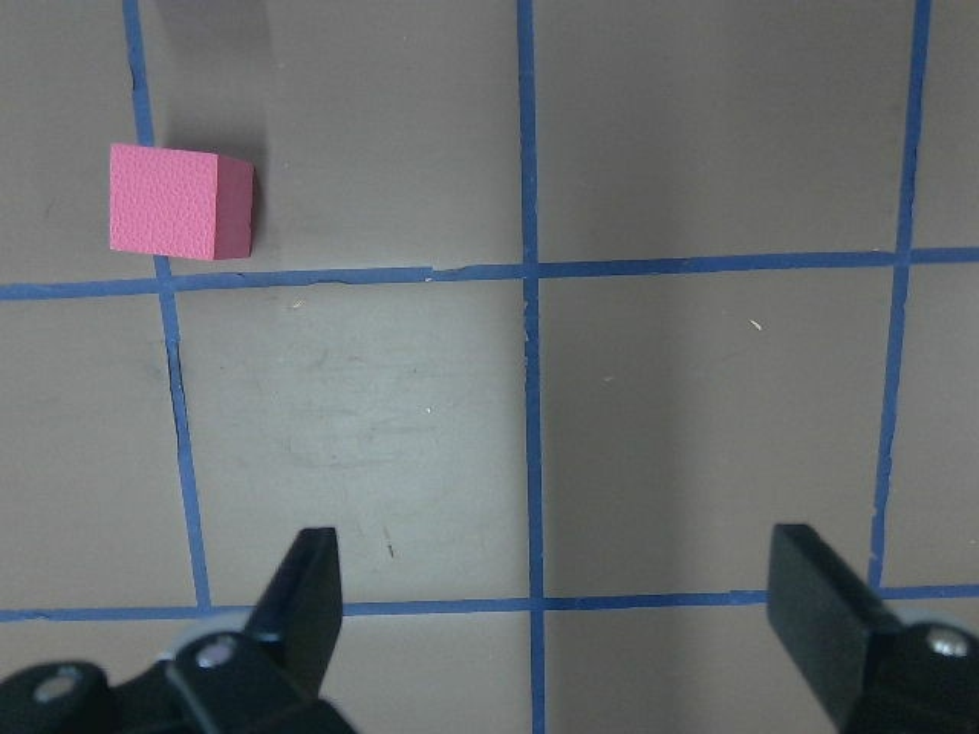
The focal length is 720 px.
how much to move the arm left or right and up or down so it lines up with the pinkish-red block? 7.8 in left and 3.0 in up in the gripper's frame.
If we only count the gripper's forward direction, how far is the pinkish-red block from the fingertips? Roughly 10.1 in ahead of the tips.
